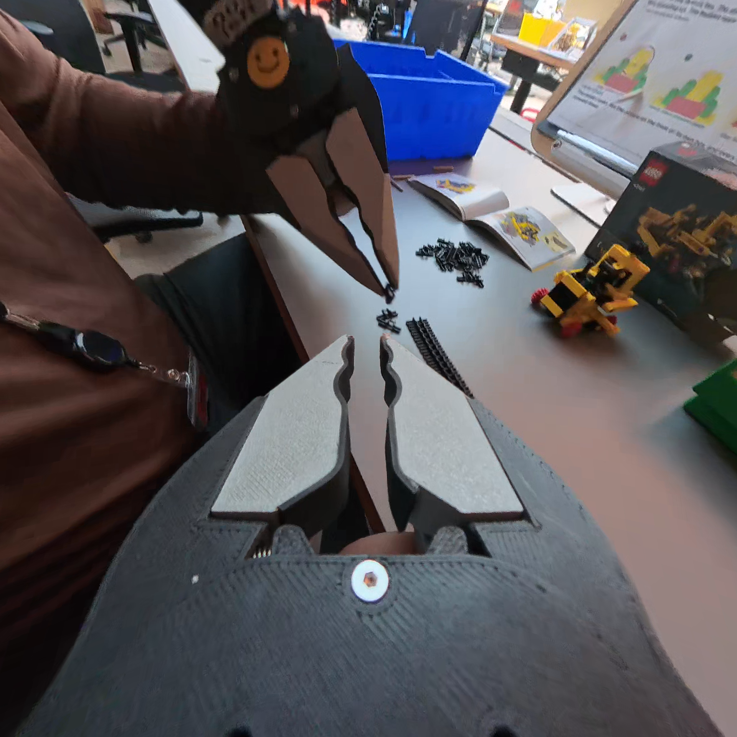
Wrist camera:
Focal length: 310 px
camera-nearest of the small black link located at (388, 295) and the blue bin located at (430, 103) - the small black link
the point at (508, 196) depth from viewpoint - 484 mm
point-to-point distance the booklet located at (498, 219)–the yellow vehicle located at (590, 291) - 172 mm
depth to the black track strip located at (437, 357) - 258 mm
the black track strip located at (437, 357) to the blue bin located at (430, 103) dist - 425 mm
greater camera distance (the point at (223, 42), the grey table located at (518, 399)) - the grey table located at (518, 399)
the yellow vehicle located at (590, 291) depth (from camera) - 278 mm
the point at (623, 203) z-depth - 346 mm
